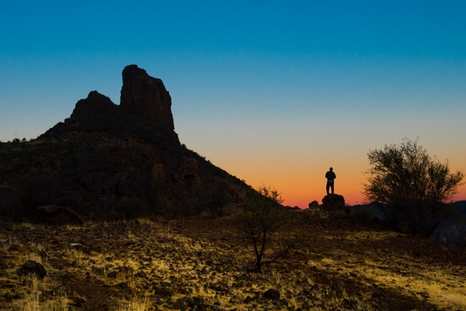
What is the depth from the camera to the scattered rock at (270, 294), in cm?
757.0
